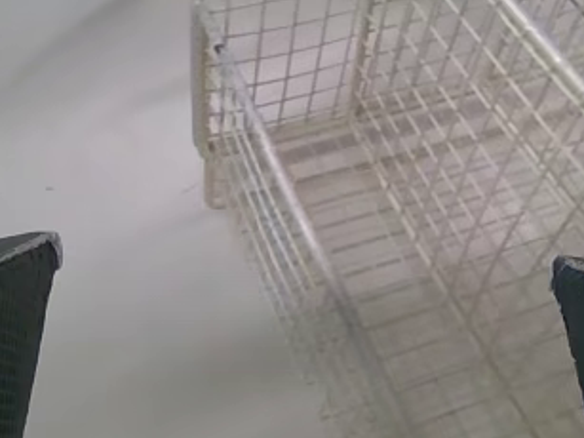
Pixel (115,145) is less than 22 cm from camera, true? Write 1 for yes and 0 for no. 0
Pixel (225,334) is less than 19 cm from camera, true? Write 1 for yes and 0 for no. 0
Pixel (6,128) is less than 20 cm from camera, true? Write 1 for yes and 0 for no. 0
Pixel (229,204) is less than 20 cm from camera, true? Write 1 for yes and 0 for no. 0
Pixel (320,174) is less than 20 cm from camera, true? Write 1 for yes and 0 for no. 0
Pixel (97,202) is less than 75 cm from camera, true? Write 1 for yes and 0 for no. 1
